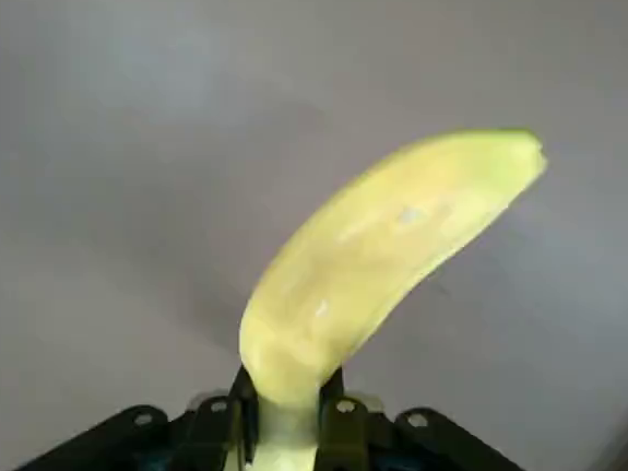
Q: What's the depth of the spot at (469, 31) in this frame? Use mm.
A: Around 241 millimeters.
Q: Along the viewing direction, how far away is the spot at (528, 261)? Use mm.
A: Around 261 millimeters.
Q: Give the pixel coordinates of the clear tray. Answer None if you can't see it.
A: None
